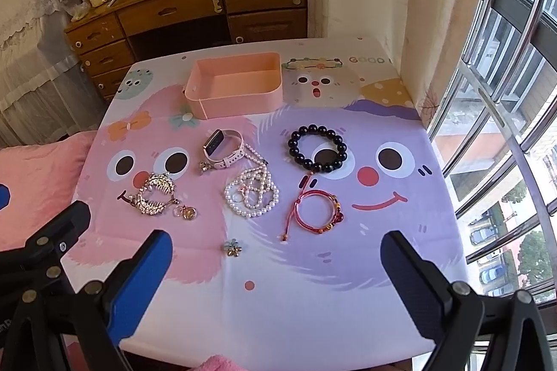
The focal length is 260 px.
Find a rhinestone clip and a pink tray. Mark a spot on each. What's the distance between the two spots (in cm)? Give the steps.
Rhinestone clip: at (154, 195), depth ≈ 38.5 cm
Pink tray: at (235, 86), depth ≈ 50.8 cm
Difference across the image ≈ 23.3 cm
Depth difference = 50.8 − 38.5 = 12.3 cm
Total distance = √(difference across the image² + depth difference²) = √(23.3² + 12.3²) = 26.3 cm
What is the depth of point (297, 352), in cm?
24.7
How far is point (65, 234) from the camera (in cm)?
9.9
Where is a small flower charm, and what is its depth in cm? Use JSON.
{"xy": [232, 247], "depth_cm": 32.2}
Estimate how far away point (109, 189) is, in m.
0.399
